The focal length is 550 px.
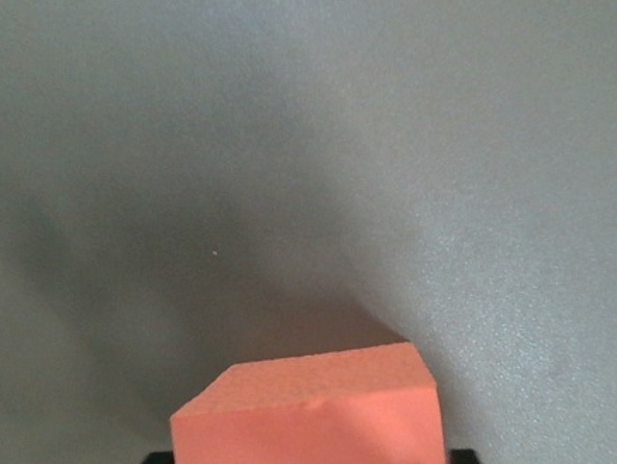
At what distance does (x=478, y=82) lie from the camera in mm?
173

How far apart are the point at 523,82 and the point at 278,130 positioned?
0.260 ft

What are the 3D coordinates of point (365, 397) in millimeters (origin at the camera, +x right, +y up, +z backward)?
(12, -35, -114)

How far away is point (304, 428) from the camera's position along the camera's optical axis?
0.375 feet

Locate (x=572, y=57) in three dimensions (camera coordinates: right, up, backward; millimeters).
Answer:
(84, 55, -170)

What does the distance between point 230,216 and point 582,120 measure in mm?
116

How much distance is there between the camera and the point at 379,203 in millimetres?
174

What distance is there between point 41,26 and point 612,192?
0.191m

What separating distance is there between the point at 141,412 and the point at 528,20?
0.581 ft

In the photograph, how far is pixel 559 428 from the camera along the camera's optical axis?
0.543 ft

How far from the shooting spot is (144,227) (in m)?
0.181

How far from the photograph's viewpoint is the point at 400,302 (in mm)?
172

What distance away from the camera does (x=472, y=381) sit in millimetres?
169

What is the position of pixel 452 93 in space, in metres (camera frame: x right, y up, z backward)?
(0.046, 0.044, -0.173)

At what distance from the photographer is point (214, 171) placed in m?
0.180

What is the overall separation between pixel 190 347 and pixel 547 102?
139mm

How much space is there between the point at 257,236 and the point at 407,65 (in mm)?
72

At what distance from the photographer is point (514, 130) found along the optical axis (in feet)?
0.561
